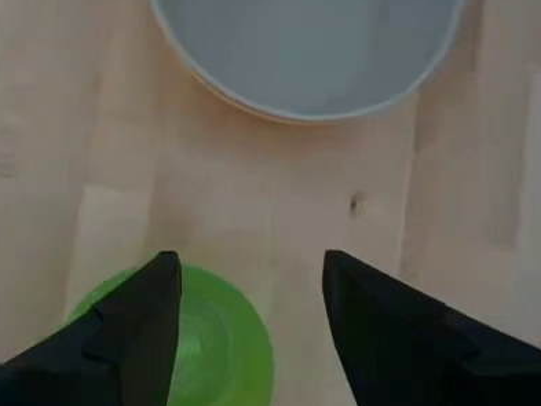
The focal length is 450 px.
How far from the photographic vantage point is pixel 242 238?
0.974 ft

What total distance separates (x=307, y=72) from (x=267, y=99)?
0.112ft

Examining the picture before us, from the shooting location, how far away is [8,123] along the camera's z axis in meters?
0.26

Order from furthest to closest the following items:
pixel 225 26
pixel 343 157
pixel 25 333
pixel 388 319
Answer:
1. pixel 343 157
2. pixel 225 26
3. pixel 25 333
4. pixel 388 319

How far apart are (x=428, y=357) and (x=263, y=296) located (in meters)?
0.24

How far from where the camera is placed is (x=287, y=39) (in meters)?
0.30

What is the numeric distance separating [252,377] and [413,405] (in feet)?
0.78

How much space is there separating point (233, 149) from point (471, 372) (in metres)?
0.25

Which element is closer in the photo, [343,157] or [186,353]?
[186,353]

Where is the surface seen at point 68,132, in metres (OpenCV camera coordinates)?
(-0.130, -0.045, 0.272)

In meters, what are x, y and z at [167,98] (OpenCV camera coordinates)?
(-0.069, -0.069, 0.289)

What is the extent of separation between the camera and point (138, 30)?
28.6 centimetres

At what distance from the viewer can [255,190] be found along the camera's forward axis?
0.985ft

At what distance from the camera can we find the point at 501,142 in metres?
0.35

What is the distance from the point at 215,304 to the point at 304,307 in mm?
61

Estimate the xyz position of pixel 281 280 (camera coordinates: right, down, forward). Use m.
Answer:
(0.006, 0.051, 0.302)

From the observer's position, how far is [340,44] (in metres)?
0.31

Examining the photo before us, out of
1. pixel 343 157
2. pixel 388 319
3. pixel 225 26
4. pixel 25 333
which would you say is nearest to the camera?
pixel 388 319

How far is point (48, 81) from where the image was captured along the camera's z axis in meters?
0.27

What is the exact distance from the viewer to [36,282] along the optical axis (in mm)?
264

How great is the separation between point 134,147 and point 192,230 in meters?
0.07

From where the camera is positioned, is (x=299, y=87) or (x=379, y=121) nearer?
(x=299, y=87)

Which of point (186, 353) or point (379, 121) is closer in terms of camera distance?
point (186, 353)
